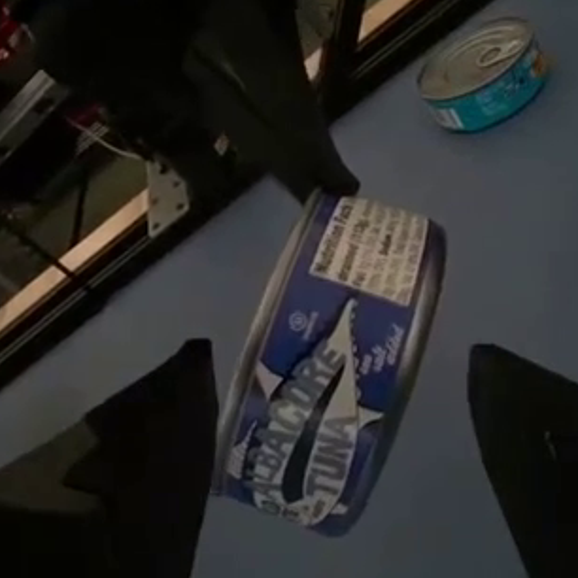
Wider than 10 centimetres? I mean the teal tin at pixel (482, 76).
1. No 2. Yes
1. No
